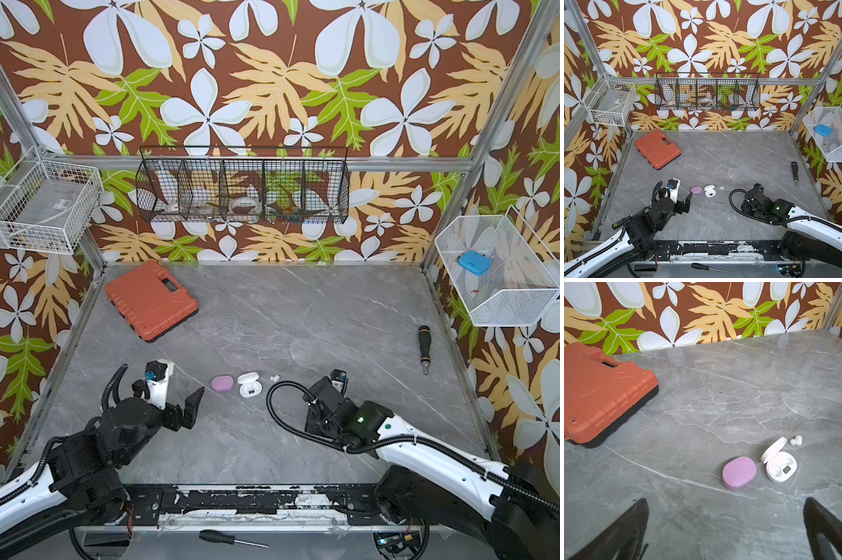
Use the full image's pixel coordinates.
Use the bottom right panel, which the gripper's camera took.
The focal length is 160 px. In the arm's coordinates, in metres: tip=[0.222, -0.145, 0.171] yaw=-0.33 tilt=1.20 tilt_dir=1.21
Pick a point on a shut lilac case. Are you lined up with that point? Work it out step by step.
Shut lilac case: at (739, 472)
Going straight down, the gripper lands at: (715, 543)
Gap right in the picture ~ 0.035 m
Gap up in the picture ~ 0.084 m
Picture right, in the arm's axes = (cos(yaw), sin(yaw)) = (cos(-0.33), sin(-0.33)) = (0.946, -0.324)
Picture up, in the arm's axes = (-sin(yaw), cos(yaw)) = (0.324, 0.946)
Move = gap right * picture right + gap up * picture up = 0.035 * (0.946, -0.324) + 0.084 * (0.324, 0.946) = (0.060, 0.068) m
Goal = tip + move = (0.222, -0.145) + (0.060, 0.068) = (0.282, -0.077) m
Distance to move = sqrt(0.060**2 + 0.068**2) = 0.091 m
Lined up (within 0.02 m)? 0.091 >= 0.02, so no
